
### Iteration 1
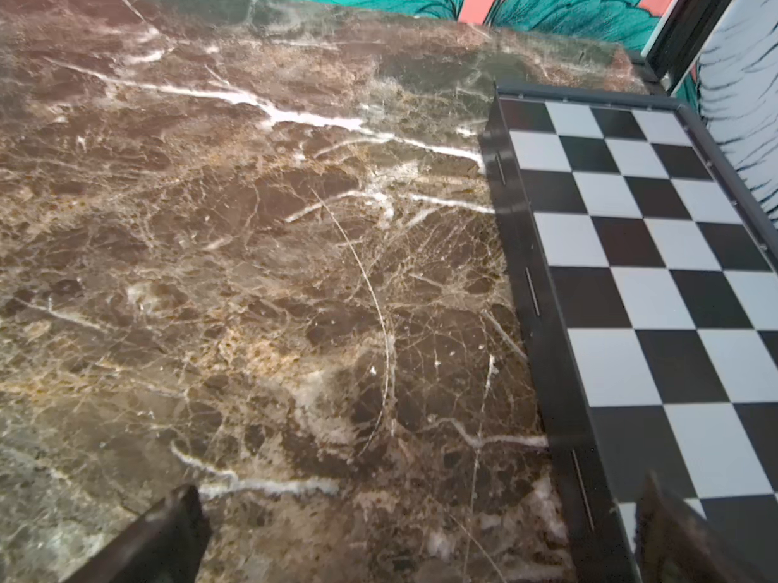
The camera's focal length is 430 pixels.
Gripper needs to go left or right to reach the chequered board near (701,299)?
right

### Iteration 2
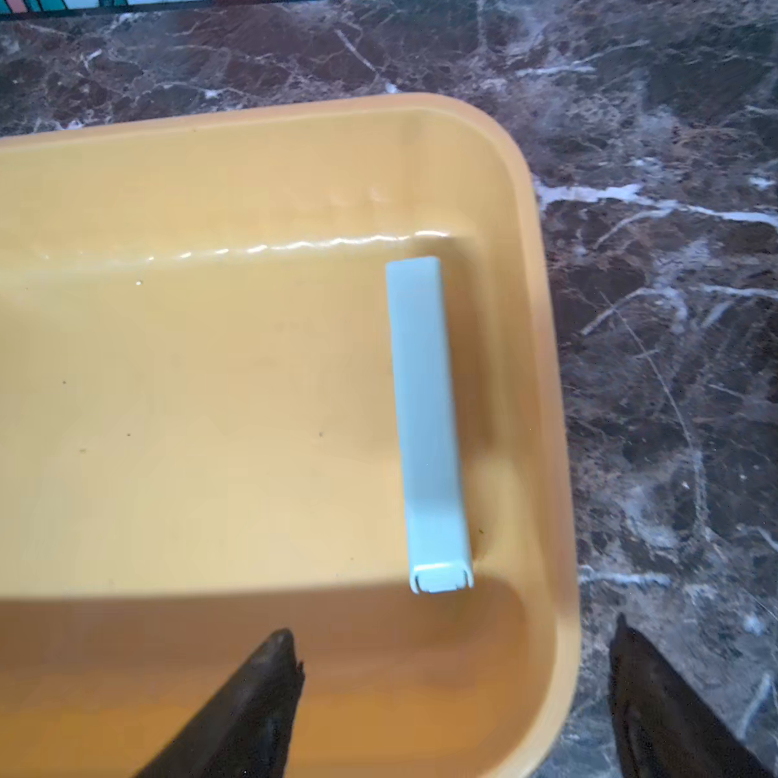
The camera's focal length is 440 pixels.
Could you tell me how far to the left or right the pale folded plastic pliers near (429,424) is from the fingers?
left by 10 mm
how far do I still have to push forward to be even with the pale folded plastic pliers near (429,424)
~106 mm

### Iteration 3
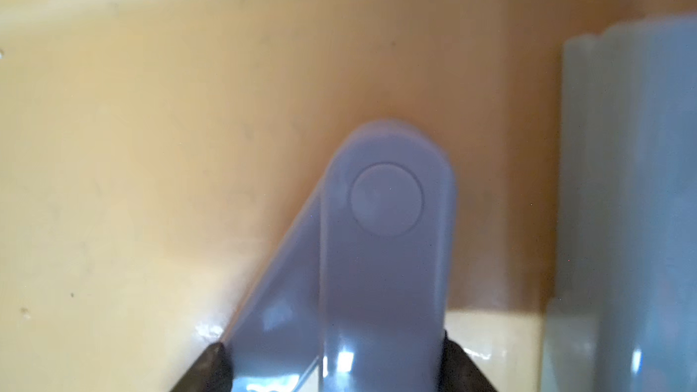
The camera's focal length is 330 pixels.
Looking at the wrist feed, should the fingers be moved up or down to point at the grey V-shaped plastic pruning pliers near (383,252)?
up
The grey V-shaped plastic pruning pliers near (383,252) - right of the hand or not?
yes
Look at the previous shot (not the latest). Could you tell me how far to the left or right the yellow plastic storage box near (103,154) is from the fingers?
left by 157 mm

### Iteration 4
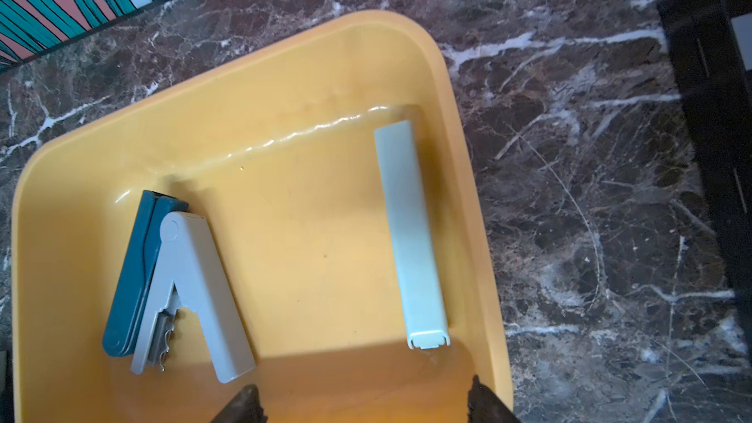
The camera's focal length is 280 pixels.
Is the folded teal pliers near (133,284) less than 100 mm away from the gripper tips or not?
no
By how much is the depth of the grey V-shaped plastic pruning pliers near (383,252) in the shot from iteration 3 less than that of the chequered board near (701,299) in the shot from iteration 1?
105 mm

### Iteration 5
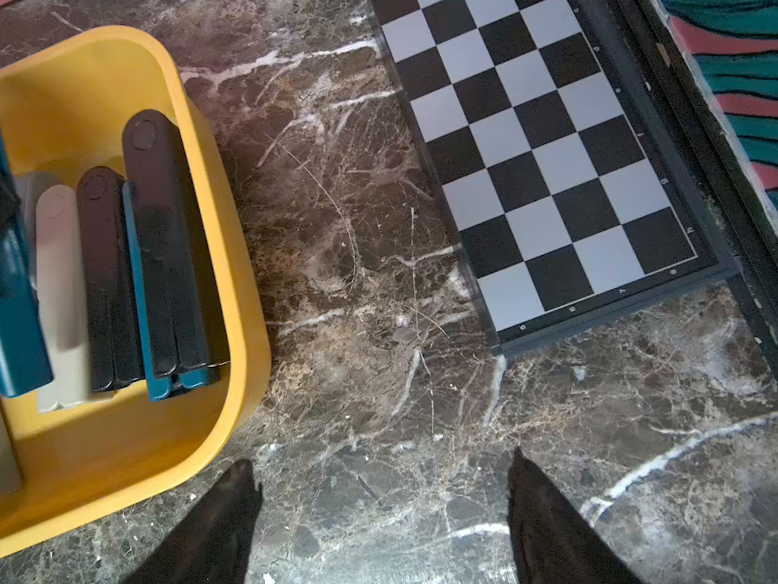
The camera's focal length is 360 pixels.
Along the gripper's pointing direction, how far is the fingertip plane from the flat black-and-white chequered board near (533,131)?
~163 mm
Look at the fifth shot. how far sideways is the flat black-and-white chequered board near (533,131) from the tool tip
right by 89 mm

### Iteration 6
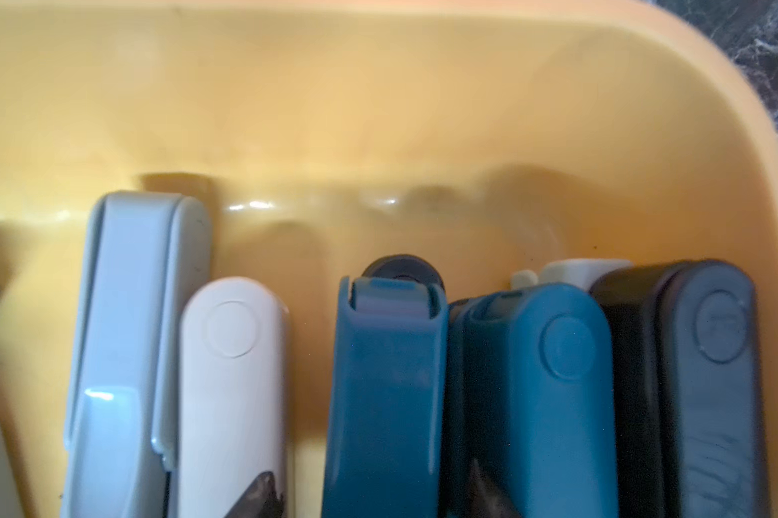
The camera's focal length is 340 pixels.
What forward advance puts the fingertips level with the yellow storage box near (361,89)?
~40 mm
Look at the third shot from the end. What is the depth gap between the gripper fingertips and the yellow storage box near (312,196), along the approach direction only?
~165 mm
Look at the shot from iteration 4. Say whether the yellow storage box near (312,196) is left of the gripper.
yes
